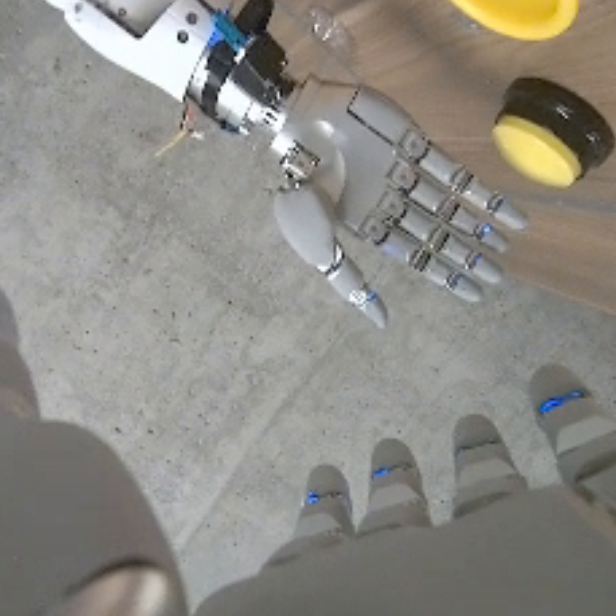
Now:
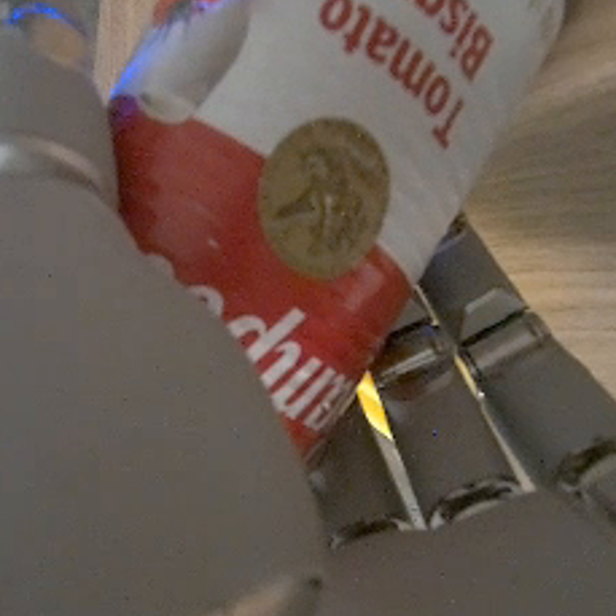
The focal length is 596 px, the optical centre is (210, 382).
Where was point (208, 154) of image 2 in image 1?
out of view
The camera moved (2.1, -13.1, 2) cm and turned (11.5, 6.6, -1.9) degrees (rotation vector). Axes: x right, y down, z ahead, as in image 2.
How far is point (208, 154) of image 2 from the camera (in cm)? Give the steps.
In image 1: out of view, so can't triangulate
Depth ≈ 8.1 cm
